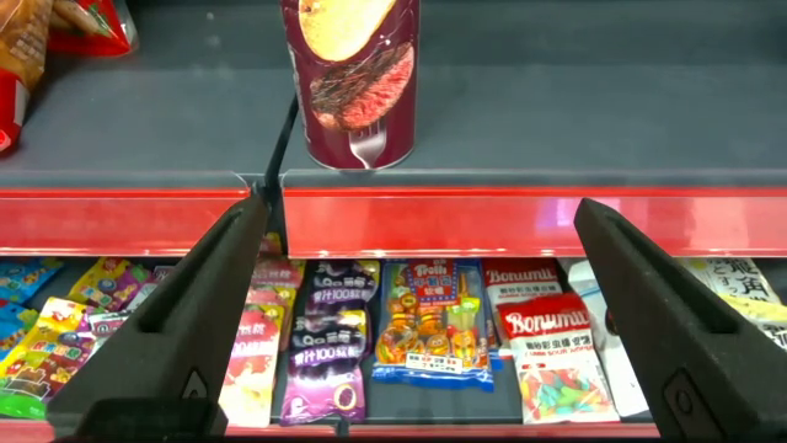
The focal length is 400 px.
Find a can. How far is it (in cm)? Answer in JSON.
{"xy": [351, 36], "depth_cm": 17.5}
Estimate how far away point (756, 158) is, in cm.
23.7
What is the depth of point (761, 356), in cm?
7.3
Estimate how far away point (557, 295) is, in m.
0.62
